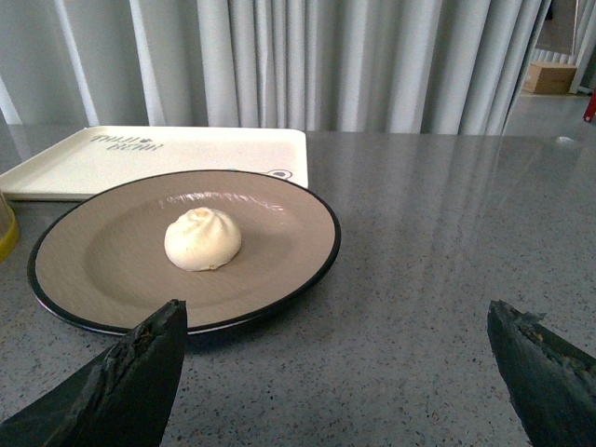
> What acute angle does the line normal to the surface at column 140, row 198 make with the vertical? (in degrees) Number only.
31
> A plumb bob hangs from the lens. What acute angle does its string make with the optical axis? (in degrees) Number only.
61
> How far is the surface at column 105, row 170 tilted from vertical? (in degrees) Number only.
90
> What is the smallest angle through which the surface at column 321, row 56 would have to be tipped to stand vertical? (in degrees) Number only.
4
